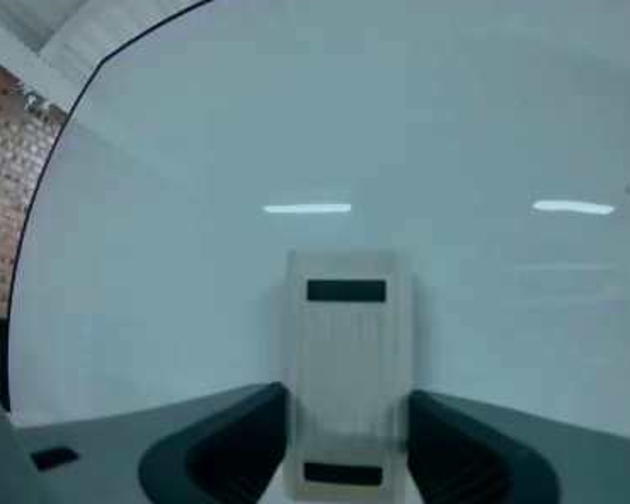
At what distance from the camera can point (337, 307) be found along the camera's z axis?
0.315ft

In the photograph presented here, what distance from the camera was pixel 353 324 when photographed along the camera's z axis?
0.094 metres

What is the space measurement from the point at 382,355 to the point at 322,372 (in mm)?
24

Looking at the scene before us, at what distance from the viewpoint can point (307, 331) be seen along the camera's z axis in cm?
9.6

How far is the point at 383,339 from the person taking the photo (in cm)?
9.1

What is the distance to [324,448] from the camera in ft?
0.284

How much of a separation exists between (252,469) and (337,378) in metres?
0.044

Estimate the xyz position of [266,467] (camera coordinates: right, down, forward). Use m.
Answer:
(-0.020, 0.079, 0.079)

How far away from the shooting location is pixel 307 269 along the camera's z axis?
99mm

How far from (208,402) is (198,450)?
0.086 ft

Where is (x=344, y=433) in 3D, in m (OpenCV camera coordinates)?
(0.010, 0.070, 0.087)

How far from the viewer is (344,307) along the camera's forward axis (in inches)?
3.77

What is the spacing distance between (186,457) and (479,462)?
7.0 centimetres

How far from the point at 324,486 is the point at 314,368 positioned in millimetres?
51

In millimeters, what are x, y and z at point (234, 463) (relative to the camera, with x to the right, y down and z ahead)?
(-26, 62, 63)

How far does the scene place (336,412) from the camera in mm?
89

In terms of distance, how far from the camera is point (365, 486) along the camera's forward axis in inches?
3.19
